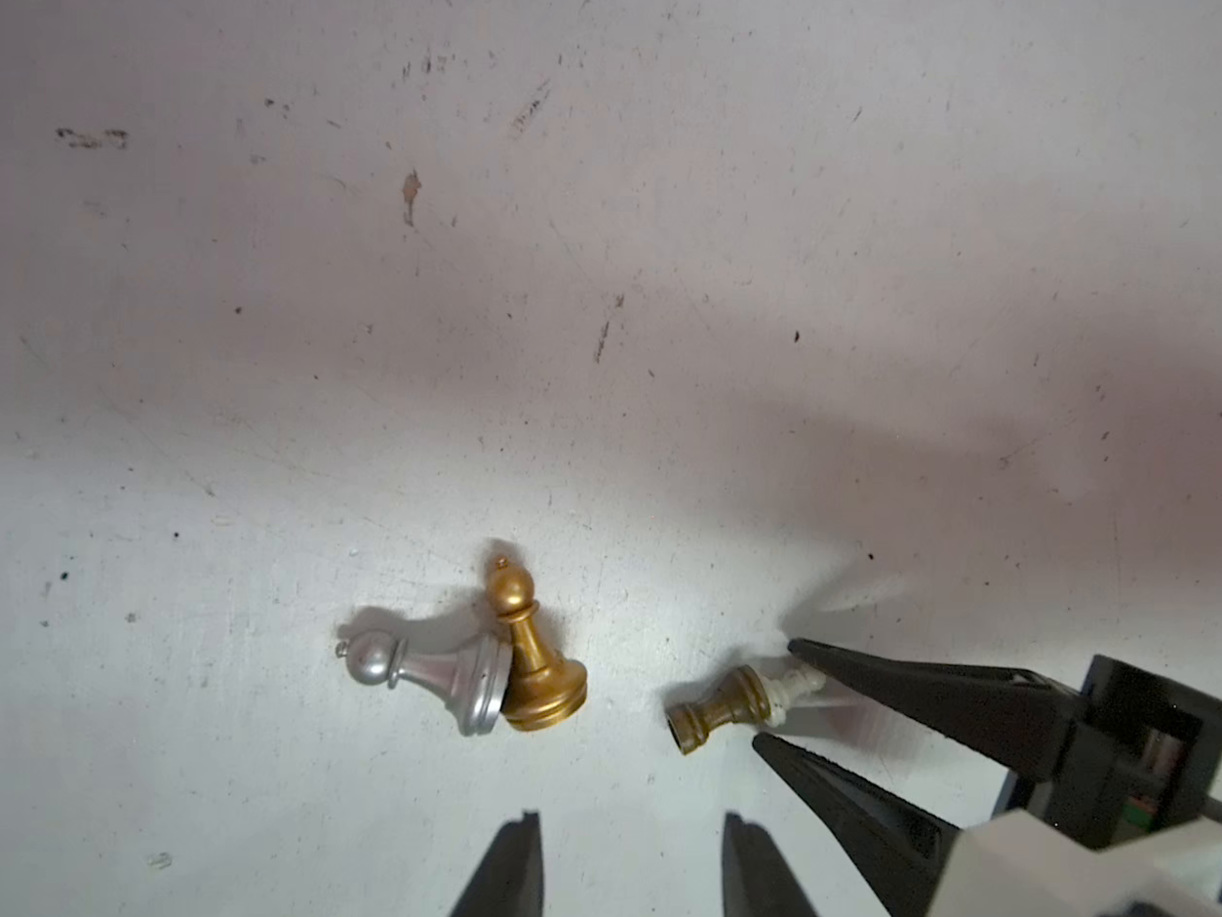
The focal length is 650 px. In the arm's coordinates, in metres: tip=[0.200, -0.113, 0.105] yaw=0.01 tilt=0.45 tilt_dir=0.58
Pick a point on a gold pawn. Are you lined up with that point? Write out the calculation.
Gold pawn: at (533, 665)
Spot straight below the gripper: (503, 623)
Offset right in the image ≈ 0.007 m
Offset up in the image ≈ -0.011 m
Image right, in the arm's axes = (cos(yaw), sin(yaw)) = (cos(0.01), sin(0.01)) = (1.000, 0.010)
Image up, in the arm's axes = (-sin(yaw), cos(yaw)) = (-0.010, 1.000)
Move = offset right × image right + offset up × image up = 0.007 × (1.000, 0.010) + (-0.011) × (-0.010, 1.000) = (0.007, -0.011) m
Target = tip + move = (0.200, -0.113) + (0.007, -0.011) = (0.207, -0.124) m
Distance to move = √(0.007² + (-0.011)²) = 0.013 m
Lined up (within 0.02 m)? 0.013 < 0.02, so yes
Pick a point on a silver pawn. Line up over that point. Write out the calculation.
Silver pawn: at (430, 676)
Spot straight below the gripper: (503, 623)
Offset right in the image ≈ -0.019 m
Offset up in the image ≈ -0.013 m
Image right, in the arm's axes = (cos(yaw), sin(yaw)) = (cos(0.01), sin(0.01)) = (1.000, 0.010)
Image up, in the arm's axes = (-sin(yaw), cos(yaw)) = (-0.010, 1.000)
Move = offset right × image right + offset up × image up = -0.019 × (1.000, 0.010) + (-0.013) × (-0.010, 1.000) = (-0.019, -0.013) m
Target = tip + move = (0.200, -0.113) + (-0.019, -0.013) = (0.181, -0.126) m
Distance to move = √((-0.019)² + (-0.013)²) = 0.023 m
Lined up already (within 0.02 m)? 0.023 ≥ 0.02, so no
